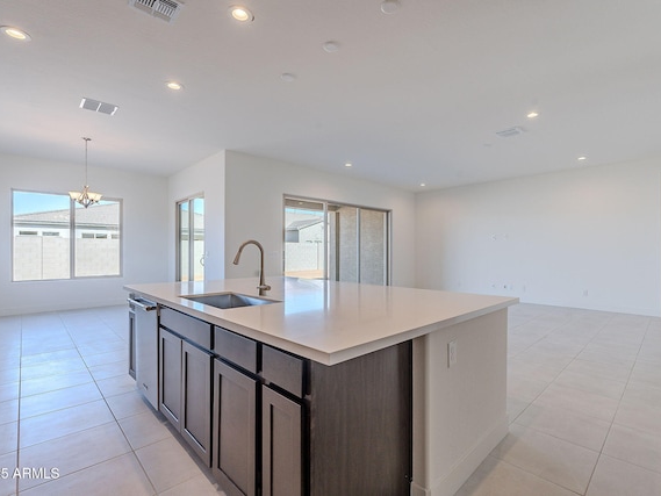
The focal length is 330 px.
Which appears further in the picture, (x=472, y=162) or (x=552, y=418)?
(x=472, y=162)

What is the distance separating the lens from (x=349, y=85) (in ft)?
10.6

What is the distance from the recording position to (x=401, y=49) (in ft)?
8.57

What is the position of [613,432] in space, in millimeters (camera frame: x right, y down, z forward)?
(1857, 1207, 2080)

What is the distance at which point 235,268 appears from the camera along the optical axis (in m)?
5.53

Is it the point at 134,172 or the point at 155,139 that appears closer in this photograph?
the point at 155,139

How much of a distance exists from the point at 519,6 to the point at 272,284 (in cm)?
276

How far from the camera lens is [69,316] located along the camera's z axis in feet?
19.6

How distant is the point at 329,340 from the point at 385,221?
24.9 feet

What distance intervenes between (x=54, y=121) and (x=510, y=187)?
318 inches

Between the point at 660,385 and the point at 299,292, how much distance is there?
10.6 feet

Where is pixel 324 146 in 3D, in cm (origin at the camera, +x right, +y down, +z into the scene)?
(-8, -159, 523)

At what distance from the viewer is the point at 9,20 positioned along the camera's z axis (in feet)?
7.90

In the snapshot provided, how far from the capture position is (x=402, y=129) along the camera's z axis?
4.38 m

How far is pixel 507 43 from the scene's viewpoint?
249 centimetres

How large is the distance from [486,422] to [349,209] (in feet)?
20.4

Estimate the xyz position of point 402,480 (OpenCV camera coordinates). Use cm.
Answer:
(34, 107, 152)

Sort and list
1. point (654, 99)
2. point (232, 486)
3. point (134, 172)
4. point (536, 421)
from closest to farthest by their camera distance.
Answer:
point (232, 486) < point (536, 421) < point (654, 99) < point (134, 172)

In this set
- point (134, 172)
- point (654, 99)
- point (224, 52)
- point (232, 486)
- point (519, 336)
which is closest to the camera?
point (232, 486)

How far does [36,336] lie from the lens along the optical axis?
466cm

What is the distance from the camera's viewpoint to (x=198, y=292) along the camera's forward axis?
2.47 m

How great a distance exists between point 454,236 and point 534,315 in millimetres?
3042

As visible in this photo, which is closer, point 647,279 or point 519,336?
point 519,336
